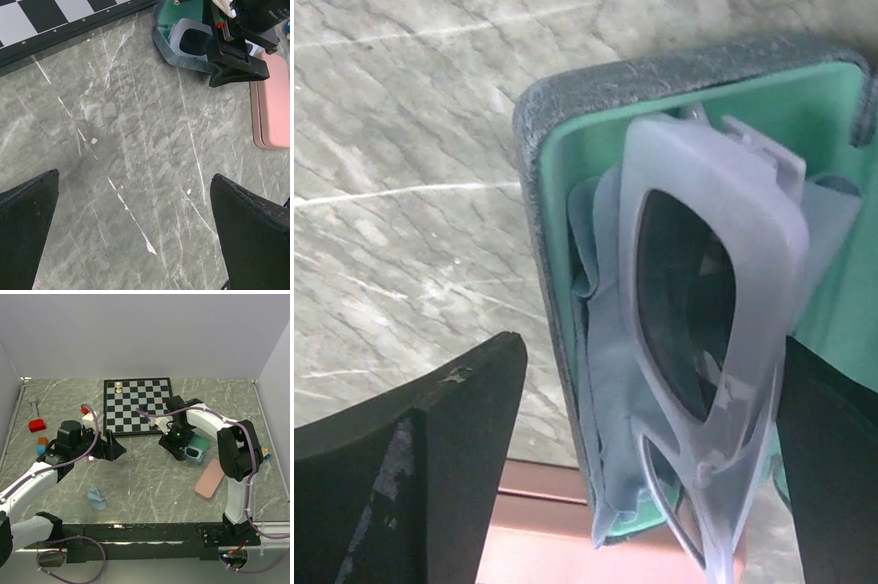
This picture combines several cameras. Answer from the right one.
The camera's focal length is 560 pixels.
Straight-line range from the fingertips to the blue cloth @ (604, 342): 2.5 centimeters.
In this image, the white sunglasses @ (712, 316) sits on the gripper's right.
